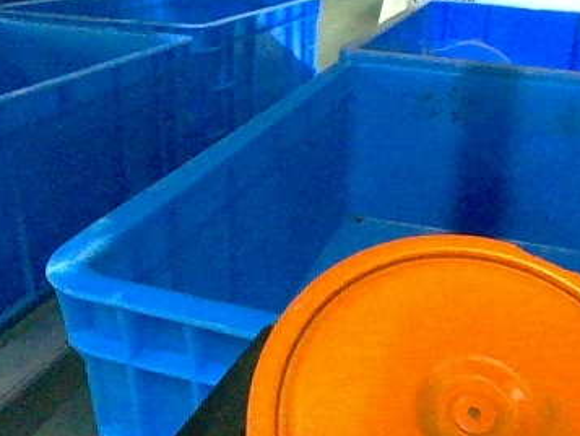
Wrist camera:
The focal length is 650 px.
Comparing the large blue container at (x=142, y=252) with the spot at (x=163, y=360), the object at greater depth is the large blue container at (x=142, y=252).
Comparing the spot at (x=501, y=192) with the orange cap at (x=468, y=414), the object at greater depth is the spot at (x=501, y=192).
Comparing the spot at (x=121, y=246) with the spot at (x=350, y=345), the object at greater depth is the spot at (x=121, y=246).
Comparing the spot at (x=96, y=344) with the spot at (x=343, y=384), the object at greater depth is the spot at (x=96, y=344).
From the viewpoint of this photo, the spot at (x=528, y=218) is 0.605 metres away.
